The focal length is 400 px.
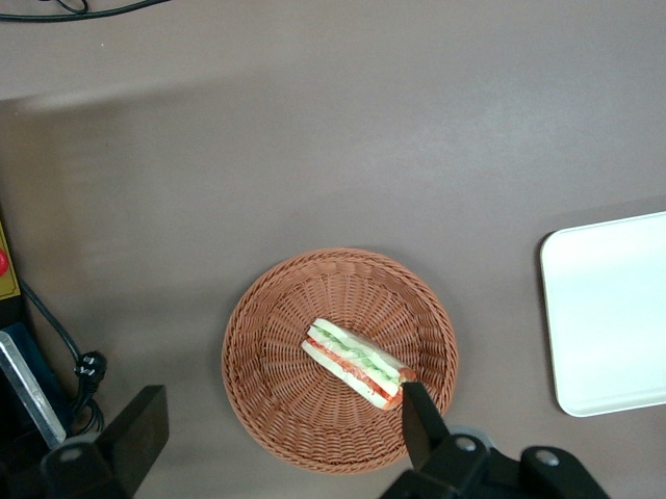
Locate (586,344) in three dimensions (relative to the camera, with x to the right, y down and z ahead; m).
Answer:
(0.344, 0.123, 0.550)

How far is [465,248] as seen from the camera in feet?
1.77

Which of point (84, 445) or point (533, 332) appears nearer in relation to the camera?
point (84, 445)

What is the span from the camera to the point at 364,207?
53.2cm

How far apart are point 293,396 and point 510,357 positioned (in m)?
0.30

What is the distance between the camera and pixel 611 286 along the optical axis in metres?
0.54

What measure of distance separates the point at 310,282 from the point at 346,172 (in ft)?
0.50

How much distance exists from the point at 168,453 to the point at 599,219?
676 millimetres

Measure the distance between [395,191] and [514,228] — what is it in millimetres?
166

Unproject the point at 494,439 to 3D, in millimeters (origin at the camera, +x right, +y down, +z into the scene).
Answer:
(226, 262, 569)

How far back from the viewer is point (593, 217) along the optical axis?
1.749ft

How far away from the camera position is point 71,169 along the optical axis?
1.734 ft

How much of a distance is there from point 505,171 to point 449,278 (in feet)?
0.52

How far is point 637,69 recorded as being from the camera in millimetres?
513

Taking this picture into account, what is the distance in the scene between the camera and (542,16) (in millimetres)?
506

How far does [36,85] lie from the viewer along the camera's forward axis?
51.8cm

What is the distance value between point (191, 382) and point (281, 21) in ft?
1.62

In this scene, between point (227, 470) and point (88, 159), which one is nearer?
point (88, 159)

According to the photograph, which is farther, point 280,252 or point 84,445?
point 280,252

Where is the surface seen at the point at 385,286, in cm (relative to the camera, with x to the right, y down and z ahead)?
(6.5, 4.2, 53.3)

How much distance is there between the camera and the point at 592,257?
53.6 centimetres
